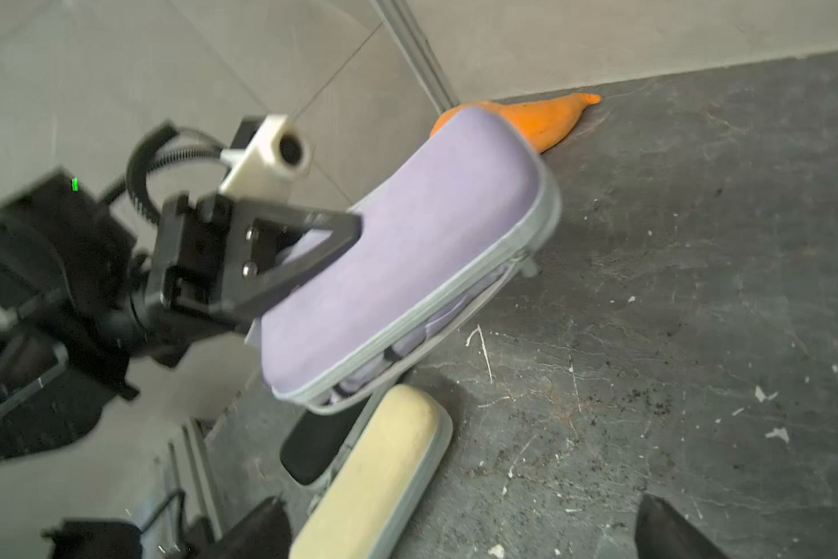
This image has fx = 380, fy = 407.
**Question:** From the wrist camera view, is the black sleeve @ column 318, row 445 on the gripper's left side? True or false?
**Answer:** True.

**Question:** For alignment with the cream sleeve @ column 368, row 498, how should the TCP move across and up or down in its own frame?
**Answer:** Left by 8.3 centimetres; down by 18.6 centimetres.

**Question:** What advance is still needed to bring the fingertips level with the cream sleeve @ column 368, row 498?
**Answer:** Approximately 14.5 centimetres.

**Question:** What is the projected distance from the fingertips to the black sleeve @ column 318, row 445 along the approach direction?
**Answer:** Approximately 21.2 centimetres.

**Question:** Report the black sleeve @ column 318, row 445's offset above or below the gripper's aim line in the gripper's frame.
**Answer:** Down by 20.2 centimetres.

